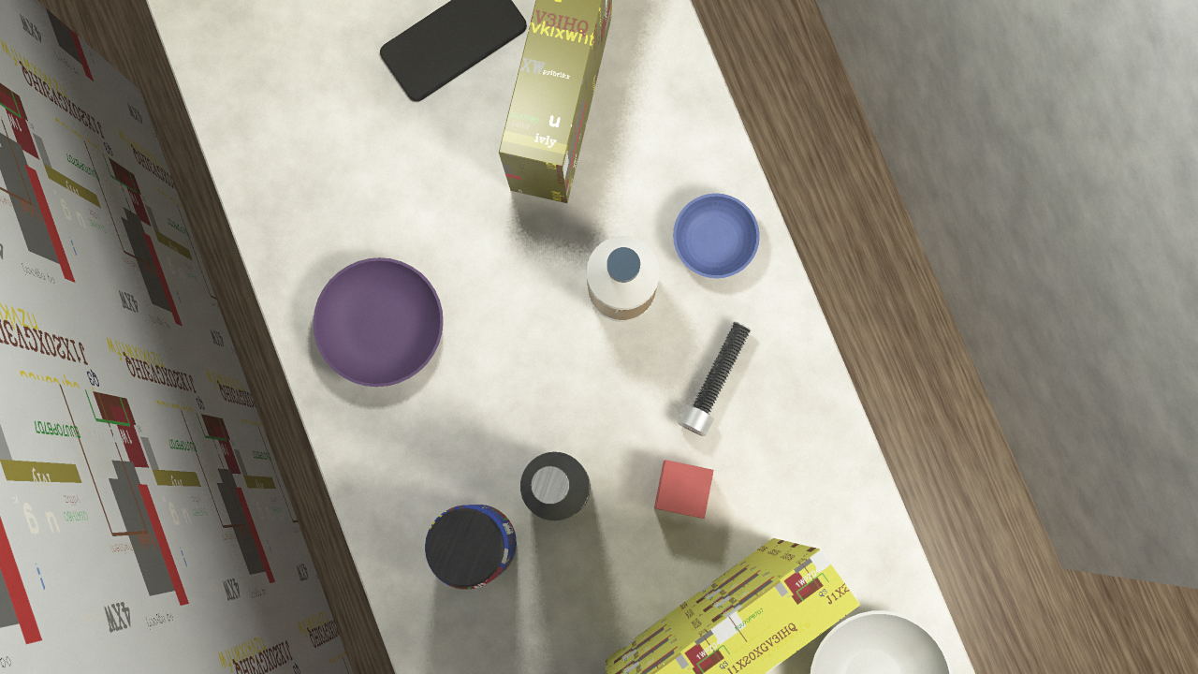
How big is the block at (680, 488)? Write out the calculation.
Actual size: about 4.7 cm
Edge pixels: (659, 484), (709, 494)
Size in pixels = sqrt((709 - 659)^2 + (494 - 484)^2) = 51 px
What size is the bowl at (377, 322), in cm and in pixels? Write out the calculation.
Actual size: about 12.6 cm
Edge pixels: (349, 380), (406, 264)
Size in pixels = sqrt((406 - 349)^2 + (380 - 264)^2) = 129 px
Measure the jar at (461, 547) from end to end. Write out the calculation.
Actual size: about 8.1 cm
Edge pixels: (425, 547), (516, 547)
Size in pixels = 516 - 425 = 91 px
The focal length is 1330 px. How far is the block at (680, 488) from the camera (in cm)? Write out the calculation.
Distance = focal length * actual size / size in pixels = 1330 * 4.7 / 51 = 122.6 cm
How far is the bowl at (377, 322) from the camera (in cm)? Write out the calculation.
Distance = focal length * actual size / size in pixels = 1330 * 12.6 / 129 = 129.9 cm
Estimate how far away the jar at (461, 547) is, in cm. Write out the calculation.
Distance = focal length * actual size / size in pixels = 1330 * 8.1 / 91 = 118.4 cm
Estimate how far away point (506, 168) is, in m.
1.24
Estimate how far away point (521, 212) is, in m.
1.34
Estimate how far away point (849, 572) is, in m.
1.29
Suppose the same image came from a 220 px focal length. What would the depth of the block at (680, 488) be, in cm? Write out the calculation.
Distance = focal length * actual size / size in pixels = 220 * 4.7 / 51 = 20.3 cm
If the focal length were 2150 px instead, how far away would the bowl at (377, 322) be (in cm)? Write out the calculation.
Distance = focal length * actual size / size in pixels = 2150 * 12.6 / 129 = 210.0 cm
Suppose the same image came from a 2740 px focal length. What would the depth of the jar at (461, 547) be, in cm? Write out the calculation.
Distance = focal length * actual size / size in pixels = 2740 * 8.1 / 91 = 243.9 cm
